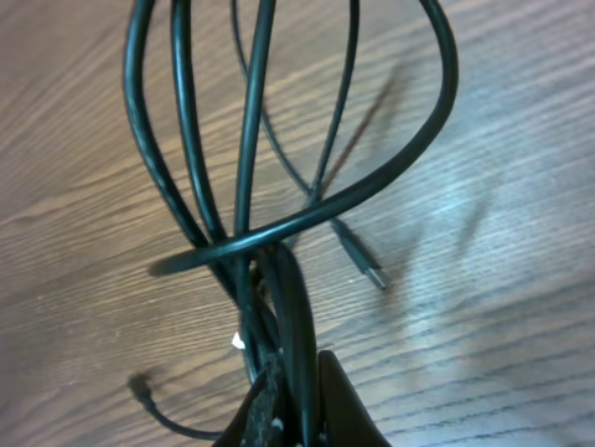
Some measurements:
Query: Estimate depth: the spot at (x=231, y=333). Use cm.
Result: 27.6 cm
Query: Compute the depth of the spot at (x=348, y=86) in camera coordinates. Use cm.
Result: 25.1 cm
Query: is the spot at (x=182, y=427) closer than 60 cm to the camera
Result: Yes
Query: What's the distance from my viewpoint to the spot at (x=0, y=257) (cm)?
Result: 39.1 cm
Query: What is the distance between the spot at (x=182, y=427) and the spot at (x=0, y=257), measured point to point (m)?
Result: 0.252 m
